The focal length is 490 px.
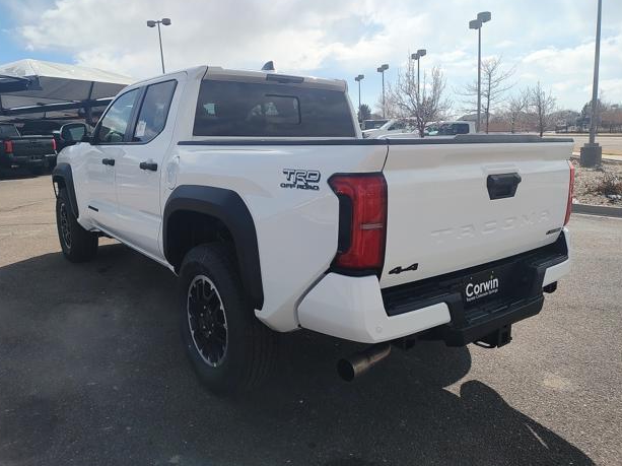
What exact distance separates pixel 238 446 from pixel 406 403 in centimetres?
100

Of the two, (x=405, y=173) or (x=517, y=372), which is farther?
(x=517, y=372)

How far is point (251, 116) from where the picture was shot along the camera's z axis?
12.4 feet

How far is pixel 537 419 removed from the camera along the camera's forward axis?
2.69m

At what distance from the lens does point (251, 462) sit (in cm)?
236

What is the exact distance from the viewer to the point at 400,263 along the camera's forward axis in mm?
2143

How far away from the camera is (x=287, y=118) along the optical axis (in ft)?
13.1

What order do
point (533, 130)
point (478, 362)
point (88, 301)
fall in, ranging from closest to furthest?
point (478, 362)
point (88, 301)
point (533, 130)

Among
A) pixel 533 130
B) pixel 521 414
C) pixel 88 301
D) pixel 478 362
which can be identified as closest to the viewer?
pixel 521 414

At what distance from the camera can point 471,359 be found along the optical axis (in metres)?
3.39

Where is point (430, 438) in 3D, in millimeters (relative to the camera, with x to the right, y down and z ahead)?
(614, 1050, 2543)

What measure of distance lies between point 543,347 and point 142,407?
107 inches

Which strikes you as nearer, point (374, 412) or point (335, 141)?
point (335, 141)

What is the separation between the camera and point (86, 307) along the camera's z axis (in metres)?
4.37

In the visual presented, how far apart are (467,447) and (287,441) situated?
35.3 inches

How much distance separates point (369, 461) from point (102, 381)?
175 cm

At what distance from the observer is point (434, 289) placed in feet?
7.74

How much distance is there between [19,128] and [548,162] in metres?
24.9

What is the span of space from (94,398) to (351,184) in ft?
6.73

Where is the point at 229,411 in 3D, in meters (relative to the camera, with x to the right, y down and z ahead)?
(-0.45, 1.00, 2.78)

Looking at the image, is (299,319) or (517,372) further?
(517,372)

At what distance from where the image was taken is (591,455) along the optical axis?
2.40 m

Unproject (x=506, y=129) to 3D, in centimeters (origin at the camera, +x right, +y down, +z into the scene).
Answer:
(1277, -675, 3225)
